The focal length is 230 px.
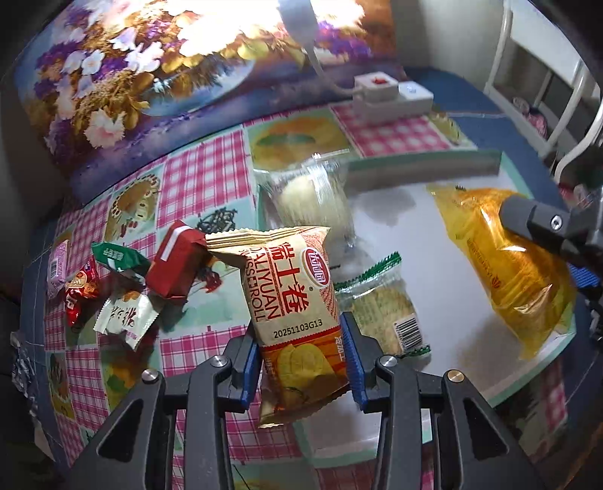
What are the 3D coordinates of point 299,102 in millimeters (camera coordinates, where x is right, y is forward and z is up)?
(-2, 268, 217)

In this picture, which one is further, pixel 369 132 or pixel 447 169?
pixel 369 132

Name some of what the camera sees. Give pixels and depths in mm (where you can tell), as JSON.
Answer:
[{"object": "clear-wrapped bun", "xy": [312, 196]}, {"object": "white tray", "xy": [421, 165], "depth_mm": 198}, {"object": "white wrapper", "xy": [126, 317], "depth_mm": 171}, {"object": "red candy", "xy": [80, 292]}, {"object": "pink pack", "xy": [58, 268]}, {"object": "red box", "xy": [175, 260], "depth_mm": 187}]

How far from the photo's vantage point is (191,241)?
0.19 metres

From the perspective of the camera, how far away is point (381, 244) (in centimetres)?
18.9

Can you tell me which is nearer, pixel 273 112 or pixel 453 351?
pixel 453 351

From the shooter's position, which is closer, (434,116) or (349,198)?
(349,198)

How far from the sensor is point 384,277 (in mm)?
172

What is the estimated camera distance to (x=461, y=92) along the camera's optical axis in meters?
0.27

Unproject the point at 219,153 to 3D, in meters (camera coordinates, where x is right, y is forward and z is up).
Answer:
(-0.104, 0.261, 0.135)

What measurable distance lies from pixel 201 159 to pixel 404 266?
269 mm

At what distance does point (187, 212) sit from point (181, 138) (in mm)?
138

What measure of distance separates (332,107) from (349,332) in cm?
29.7

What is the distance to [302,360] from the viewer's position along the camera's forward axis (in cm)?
9.2

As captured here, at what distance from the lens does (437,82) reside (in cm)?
28.0

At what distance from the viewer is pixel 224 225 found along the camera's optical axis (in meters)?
0.22

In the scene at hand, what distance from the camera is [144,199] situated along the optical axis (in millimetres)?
258

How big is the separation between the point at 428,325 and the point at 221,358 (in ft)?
0.51
